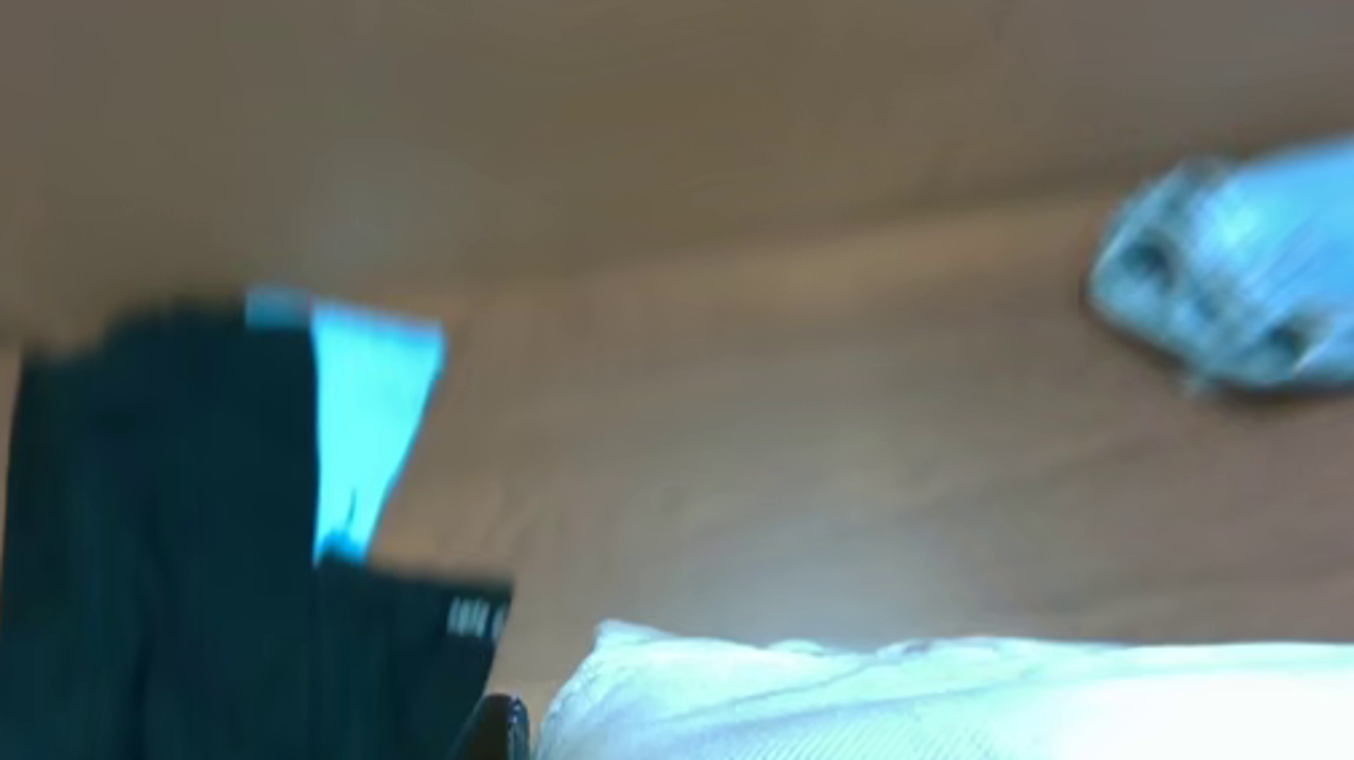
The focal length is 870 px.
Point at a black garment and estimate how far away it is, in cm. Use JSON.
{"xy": [218, 691], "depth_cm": 59.2}
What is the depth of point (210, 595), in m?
0.636
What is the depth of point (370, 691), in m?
0.594
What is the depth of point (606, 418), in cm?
72.2
